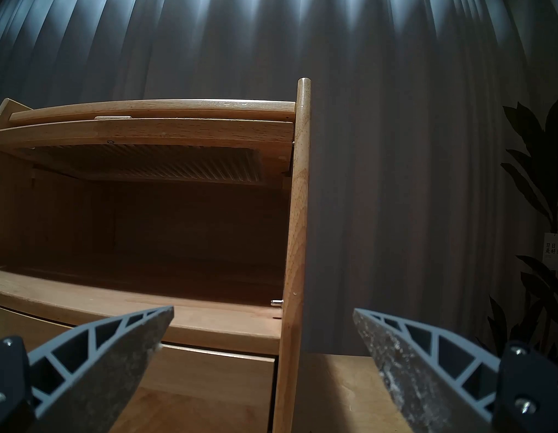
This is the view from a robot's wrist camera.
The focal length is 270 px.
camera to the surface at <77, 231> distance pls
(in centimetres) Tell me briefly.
In camera coordinates, the surface at <77, 231> has a depth of 42.9 centimetres.
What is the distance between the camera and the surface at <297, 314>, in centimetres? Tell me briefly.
The surface at <297, 314> appears at a camera distance of 17.9 centimetres.
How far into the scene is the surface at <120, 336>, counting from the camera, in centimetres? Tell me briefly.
Relative to the camera, the surface at <120, 336> sits at a depth of 7.1 centimetres.
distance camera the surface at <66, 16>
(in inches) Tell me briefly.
The surface at <66, 16> appears at a camera distance of 46.1 inches.
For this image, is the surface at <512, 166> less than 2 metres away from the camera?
yes
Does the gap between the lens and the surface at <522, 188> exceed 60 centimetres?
yes
